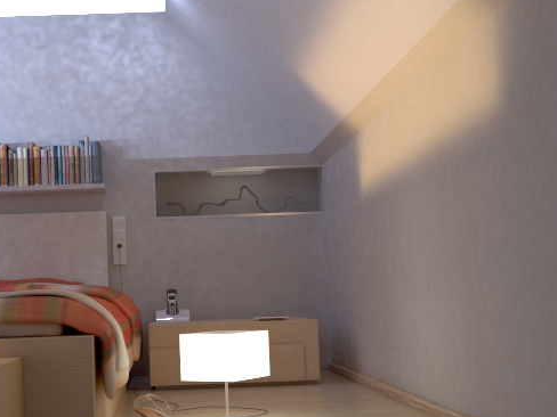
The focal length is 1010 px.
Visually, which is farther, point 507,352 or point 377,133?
point 377,133

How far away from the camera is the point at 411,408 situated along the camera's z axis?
3.97m

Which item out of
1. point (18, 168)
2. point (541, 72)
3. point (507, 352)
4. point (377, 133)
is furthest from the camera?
point (18, 168)

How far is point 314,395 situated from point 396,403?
0.52m

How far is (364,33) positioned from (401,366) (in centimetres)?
137

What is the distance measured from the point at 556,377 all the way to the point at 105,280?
373 centimetres

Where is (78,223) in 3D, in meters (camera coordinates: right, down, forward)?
(-1.18, 0.09, 5.89)

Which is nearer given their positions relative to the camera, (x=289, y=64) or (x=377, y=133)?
(x=377, y=133)

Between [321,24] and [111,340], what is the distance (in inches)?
67.9

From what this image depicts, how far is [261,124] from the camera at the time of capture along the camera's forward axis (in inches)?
243

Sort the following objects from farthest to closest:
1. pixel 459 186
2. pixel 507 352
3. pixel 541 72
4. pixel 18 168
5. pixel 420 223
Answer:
pixel 18 168
pixel 420 223
pixel 459 186
pixel 507 352
pixel 541 72

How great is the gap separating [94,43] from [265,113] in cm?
112

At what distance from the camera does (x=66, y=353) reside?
2967 millimetres

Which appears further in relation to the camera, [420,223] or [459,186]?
[420,223]

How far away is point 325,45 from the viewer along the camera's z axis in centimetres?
433

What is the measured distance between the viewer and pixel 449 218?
347 centimetres

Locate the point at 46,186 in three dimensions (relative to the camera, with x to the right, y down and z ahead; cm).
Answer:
(-134, -13, 577)

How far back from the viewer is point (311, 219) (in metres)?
6.15

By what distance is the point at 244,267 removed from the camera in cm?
608

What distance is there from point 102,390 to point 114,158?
2.90m

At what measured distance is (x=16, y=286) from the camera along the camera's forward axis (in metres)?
4.89

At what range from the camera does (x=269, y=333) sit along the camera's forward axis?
5.12 meters

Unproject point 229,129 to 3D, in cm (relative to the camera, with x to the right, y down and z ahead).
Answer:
(-30, -48, 614)
